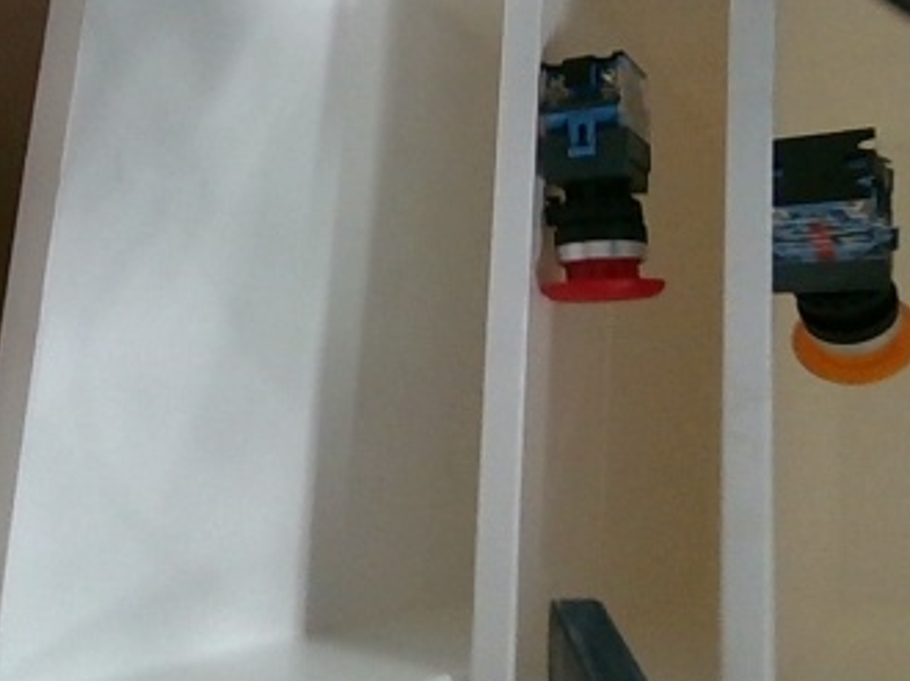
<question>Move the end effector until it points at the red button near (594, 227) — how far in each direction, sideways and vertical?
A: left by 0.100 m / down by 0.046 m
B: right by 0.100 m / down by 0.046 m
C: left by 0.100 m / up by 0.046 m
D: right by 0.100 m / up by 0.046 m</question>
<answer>D</answer>
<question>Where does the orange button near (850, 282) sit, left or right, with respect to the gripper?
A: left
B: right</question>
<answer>B</answer>
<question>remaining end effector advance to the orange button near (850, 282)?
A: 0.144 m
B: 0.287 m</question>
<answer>A</answer>
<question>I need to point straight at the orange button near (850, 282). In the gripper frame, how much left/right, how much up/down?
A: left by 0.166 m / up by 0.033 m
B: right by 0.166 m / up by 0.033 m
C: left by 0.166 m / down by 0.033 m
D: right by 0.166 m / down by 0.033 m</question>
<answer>B</answer>
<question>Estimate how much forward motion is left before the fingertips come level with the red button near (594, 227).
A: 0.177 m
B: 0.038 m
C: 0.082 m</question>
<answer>A</answer>
